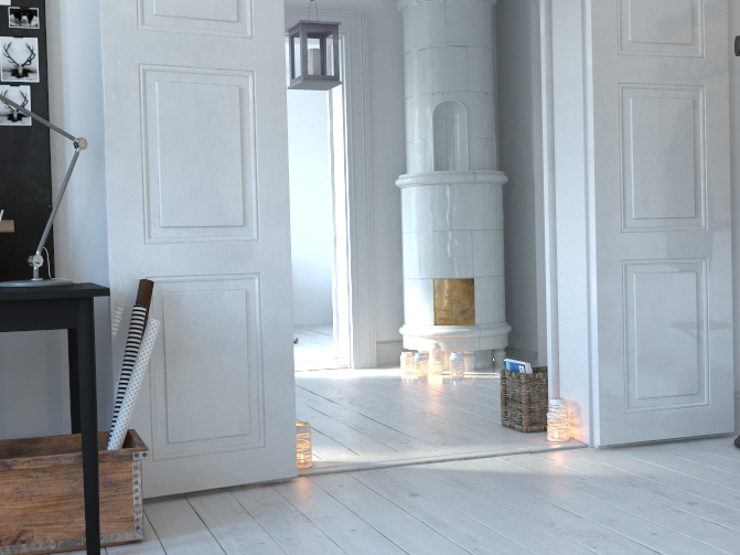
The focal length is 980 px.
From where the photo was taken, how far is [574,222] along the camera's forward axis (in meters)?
4.14

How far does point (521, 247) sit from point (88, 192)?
166 inches

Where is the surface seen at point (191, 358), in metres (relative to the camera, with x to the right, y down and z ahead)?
(-0.62, 0.28, 3.36)

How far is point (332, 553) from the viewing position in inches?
107

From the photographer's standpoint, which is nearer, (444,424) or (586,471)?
(586,471)

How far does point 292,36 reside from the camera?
16.9 feet

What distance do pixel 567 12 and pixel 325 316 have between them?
7.20m

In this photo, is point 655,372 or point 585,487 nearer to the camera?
point 585,487

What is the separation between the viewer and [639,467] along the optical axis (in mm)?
3706

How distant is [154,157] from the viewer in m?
3.29

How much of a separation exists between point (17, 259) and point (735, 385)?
303cm

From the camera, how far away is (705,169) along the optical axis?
416 cm

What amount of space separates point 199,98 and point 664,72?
1951 millimetres

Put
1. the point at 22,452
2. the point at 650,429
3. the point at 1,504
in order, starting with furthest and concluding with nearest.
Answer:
the point at 650,429 → the point at 22,452 → the point at 1,504

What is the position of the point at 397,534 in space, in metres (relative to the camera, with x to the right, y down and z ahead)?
(0.08, 0.76, 2.90)

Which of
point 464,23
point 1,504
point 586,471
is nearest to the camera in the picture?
point 1,504

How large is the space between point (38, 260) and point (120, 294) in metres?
0.32

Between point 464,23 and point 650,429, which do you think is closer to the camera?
point 650,429

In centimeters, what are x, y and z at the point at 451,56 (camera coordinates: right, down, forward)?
(54, -147, 654)

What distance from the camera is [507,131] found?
7165mm

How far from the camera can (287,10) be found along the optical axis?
21.8 feet

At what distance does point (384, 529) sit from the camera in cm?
295

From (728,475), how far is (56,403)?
239 cm
